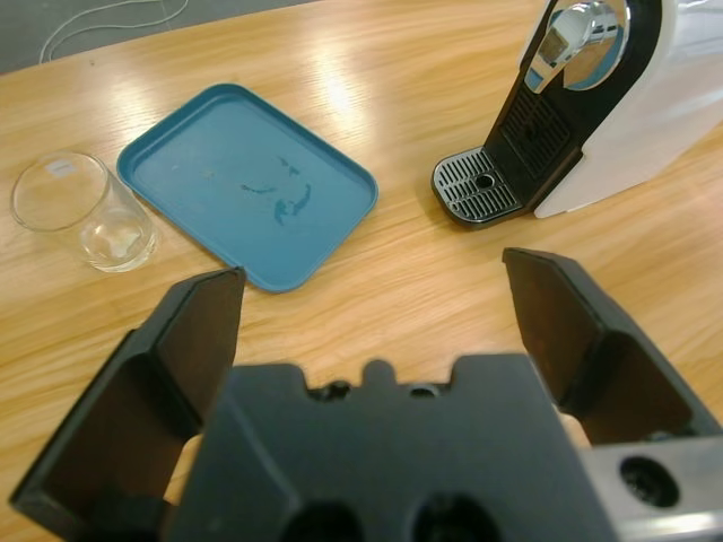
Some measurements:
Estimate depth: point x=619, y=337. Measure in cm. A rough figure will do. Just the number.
7
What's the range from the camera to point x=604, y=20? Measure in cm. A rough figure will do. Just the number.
20
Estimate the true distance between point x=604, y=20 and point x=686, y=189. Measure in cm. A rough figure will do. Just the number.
32
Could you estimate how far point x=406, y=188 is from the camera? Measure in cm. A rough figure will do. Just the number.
37
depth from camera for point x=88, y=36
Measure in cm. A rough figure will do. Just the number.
140
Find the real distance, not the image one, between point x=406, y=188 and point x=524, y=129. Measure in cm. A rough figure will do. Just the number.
12
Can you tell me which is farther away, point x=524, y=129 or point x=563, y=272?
point x=524, y=129
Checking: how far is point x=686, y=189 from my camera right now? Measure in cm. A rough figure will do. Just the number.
40
